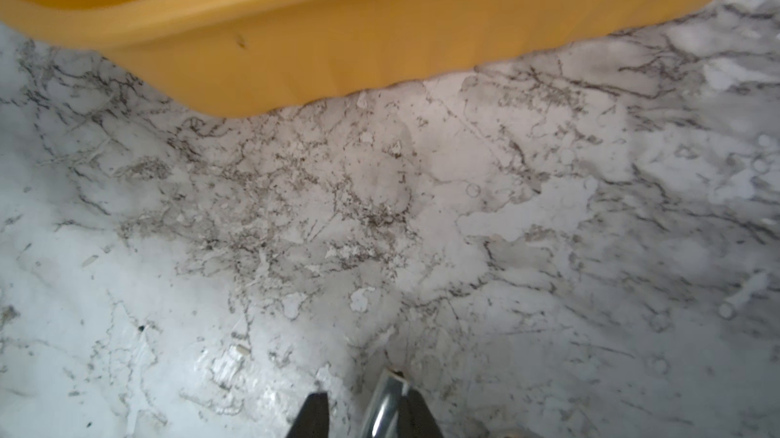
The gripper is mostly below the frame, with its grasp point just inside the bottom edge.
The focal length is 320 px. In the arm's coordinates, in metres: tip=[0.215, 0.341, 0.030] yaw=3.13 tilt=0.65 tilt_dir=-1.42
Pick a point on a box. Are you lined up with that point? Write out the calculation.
Box: at (362, 48)
Spot straight below the gripper: (369, 400)
Gap right in the picture ≈ 0.001 m
Gap up in the picture ≈ 0.097 m
Picture right, in the arm's axes = (cos(yaw), sin(yaw)) = (cos(3.13), sin(3.13)) = (-1.000, 0.012)
Picture up, in the arm's axes = (-sin(yaw), cos(yaw)) = (-0.012, -1.000)
Move = gap right × picture right + gap up × picture up = 0.001 × (-1.000, 0.012) + 0.097 × (-0.012, -1.000) = (-0.002, -0.097) m
Target = tip + move = (0.215, 0.341) + (-0.002, -0.097) = (0.213, 0.244) m
Distance to move = √((-0.002)² + (-0.097)²) = 0.097 m
Lined up (within 0.02 m)? 0.097 ≥ 0.02, so no
